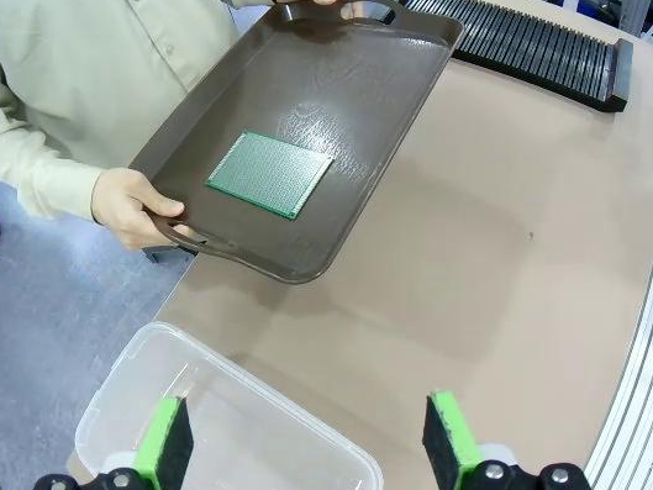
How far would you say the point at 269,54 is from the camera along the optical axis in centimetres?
56.3

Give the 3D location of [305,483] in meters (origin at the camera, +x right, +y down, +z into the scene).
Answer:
(-0.023, 0.279, 0.472)

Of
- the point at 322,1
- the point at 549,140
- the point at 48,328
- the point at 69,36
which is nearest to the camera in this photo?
the point at 69,36

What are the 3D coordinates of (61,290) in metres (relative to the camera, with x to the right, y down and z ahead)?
(-1.153, 0.188, 1.698)

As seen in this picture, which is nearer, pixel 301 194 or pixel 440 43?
pixel 301 194

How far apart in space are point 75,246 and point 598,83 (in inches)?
78.11

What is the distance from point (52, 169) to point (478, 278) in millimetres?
543

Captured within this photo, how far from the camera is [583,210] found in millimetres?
560

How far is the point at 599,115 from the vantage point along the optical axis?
2.046ft

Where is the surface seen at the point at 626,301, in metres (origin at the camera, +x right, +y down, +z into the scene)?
(0.397, 0.069, 0.494)

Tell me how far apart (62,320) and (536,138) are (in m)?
1.816

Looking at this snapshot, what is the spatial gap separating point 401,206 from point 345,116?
0.579 feet

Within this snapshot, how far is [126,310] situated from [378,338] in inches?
53.61

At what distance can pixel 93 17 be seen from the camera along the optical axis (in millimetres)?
449

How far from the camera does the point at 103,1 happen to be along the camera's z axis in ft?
1.454

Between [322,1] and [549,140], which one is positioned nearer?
[322,1]

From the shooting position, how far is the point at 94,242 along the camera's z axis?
1776mm

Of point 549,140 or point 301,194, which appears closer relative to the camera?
point 301,194

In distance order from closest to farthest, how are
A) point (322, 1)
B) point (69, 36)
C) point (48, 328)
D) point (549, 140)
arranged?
point (69, 36) → point (322, 1) → point (549, 140) → point (48, 328)

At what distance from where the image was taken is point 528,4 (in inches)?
29.64

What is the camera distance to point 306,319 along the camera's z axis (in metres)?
0.563

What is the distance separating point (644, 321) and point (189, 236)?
0.688 metres

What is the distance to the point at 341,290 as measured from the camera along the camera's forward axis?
57.2cm
